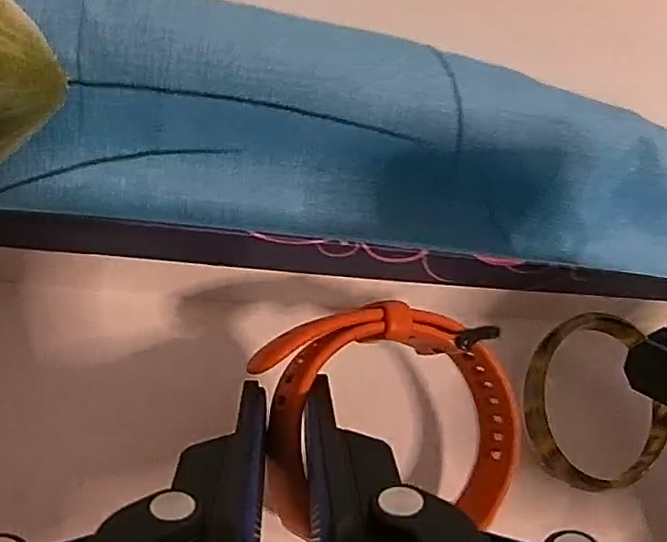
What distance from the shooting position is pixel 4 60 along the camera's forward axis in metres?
0.16

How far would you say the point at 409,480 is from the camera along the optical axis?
5.86 inches

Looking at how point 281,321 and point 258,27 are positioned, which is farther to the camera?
point 258,27

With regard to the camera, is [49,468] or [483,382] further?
[483,382]

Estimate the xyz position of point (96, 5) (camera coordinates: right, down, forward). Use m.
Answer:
(-0.077, -0.088, 0.159)

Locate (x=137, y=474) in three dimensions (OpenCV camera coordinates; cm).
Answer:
(-4.7, 5.0, 12.5)

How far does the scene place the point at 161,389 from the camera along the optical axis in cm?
14.0

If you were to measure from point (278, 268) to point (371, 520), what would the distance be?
3.39 inches

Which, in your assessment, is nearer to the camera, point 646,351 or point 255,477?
point 255,477

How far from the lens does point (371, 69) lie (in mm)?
197

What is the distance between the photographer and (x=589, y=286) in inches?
7.53

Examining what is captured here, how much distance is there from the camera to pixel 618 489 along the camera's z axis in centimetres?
17.3

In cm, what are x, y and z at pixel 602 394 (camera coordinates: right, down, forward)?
(10.2, 4.7, 19.3)

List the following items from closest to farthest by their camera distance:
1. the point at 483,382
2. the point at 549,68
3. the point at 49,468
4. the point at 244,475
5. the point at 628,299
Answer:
1. the point at 244,475
2. the point at 49,468
3. the point at 483,382
4. the point at 628,299
5. the point at 549,68

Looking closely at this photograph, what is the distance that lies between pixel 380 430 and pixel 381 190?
10.3cm

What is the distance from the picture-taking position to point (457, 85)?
209mm

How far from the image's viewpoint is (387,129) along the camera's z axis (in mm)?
207

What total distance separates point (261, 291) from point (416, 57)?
0.368ft

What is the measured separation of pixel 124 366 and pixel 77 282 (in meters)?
0.03

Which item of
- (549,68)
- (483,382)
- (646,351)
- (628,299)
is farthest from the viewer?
(549,68)

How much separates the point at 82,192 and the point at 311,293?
103mm

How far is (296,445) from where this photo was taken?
0.12 meters

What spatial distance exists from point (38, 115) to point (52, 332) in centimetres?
8.8
